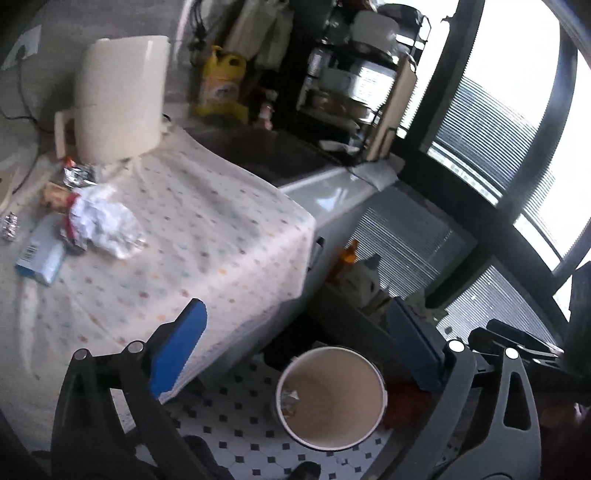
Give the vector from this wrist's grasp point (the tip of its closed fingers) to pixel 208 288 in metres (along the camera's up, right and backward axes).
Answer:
(-0.023, -0.096, -0.104)

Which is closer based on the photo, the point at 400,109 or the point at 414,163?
the point at 400,109

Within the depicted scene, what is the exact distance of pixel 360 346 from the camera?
101.7 cm

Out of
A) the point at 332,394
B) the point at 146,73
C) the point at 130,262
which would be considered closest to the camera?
the point at 130,262

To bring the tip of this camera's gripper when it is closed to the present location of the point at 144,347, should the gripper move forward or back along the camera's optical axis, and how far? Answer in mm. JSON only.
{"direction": "back", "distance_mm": 67}

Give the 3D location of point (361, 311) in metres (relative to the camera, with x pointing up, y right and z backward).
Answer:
(-0.328, 0.289, -0.934)

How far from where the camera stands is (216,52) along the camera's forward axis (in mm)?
479

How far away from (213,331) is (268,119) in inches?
20.49

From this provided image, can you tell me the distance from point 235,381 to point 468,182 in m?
1.259

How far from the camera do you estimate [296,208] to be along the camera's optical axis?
0.367 metres

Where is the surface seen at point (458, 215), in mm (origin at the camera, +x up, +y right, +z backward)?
(75, 570, -642)

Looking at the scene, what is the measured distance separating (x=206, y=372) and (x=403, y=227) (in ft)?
2.758

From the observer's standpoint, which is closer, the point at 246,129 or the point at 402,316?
the point at 402,316

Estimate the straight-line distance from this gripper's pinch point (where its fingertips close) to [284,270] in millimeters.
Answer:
245

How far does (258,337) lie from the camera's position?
2.358ft

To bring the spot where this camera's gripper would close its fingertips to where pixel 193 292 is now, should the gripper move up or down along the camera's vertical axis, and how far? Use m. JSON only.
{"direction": "down", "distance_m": 0.025}

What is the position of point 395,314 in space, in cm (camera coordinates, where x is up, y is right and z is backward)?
(-3.7, 4.8, -9.6)

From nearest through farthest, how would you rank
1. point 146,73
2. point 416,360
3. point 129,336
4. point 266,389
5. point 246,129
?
1. point 416,360
2. point 129,336
3. point 146,73
4. point 246,129
5. point 266,389

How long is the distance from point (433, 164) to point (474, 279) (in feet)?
1.528

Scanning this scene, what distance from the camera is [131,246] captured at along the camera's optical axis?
224 millimetres

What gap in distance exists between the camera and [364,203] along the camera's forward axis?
62.2 centimetres

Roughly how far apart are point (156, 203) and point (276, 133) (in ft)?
1.559

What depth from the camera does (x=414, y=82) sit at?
492mm

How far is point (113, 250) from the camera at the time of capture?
0.667ft

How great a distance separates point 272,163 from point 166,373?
27.78 inches

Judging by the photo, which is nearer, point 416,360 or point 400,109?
point 416,360

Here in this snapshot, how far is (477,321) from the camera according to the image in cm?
68.9
